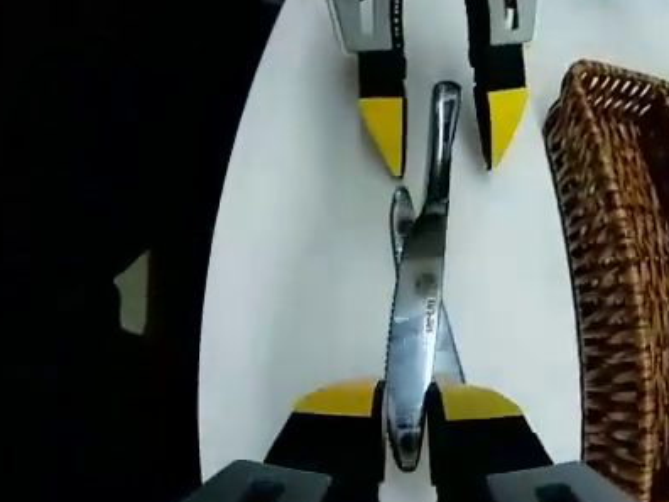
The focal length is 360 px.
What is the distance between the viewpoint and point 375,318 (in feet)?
0.58

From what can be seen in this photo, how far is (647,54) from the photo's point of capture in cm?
22.0

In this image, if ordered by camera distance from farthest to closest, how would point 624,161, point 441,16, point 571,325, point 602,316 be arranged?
point 441,16
point 624,161
point 571,325
point 602,316

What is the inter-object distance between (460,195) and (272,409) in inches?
6.13

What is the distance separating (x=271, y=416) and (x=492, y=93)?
19.4 centimetres

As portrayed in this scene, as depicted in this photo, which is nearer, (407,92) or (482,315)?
(482,315)

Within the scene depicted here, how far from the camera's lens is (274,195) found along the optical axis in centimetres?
20.8

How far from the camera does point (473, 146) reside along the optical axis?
0.664 feet

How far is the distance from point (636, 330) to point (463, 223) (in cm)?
10.8

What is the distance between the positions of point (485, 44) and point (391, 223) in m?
0.10

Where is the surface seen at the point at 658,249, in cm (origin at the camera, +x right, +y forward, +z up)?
(19.9, 15.6, -0.3)

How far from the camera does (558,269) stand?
170 millimetres

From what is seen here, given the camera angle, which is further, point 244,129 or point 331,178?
point 244,129

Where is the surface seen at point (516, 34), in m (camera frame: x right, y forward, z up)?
(0.079, 0.126, 0.100)

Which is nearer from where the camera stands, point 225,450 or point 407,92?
point 225,450

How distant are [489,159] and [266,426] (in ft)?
0.61

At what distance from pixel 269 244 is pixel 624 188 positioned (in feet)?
0.74

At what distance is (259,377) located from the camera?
17.5 cm

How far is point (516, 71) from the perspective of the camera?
5.46 inches

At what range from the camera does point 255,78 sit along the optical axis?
0.807 ft

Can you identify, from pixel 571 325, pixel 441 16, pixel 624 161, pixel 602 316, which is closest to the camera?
pixel 602 316

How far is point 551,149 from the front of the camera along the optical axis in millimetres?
189

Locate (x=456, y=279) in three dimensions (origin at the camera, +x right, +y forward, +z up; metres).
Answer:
(0.063, 0.178, -0.015)
